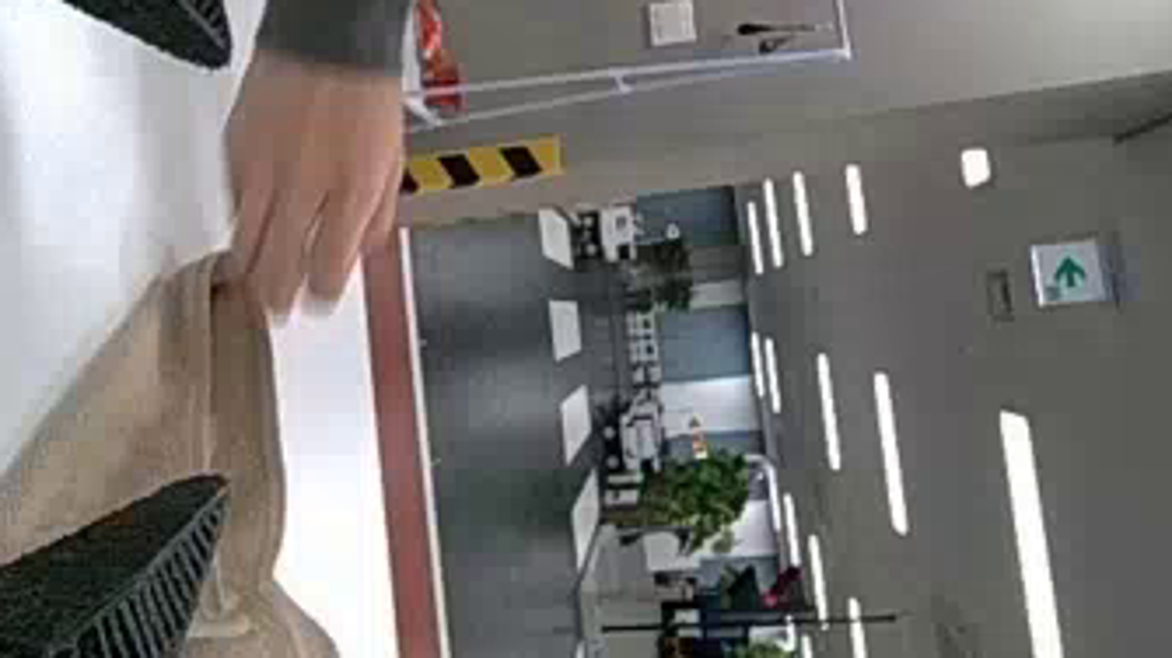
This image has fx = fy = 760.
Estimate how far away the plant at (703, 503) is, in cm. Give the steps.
Physical size ≈ 121.2 cm
Endpoints: (645, 509), (746, 499)
Apparent size = √((746 − 645)² + (509 − 499)²) = 101 px
Depth = focal length × physical size / apparent size = 760 × 121.2 / 101 = 912.0 cm
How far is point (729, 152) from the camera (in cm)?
231.0
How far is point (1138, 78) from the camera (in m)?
1.964
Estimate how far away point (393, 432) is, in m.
2.871
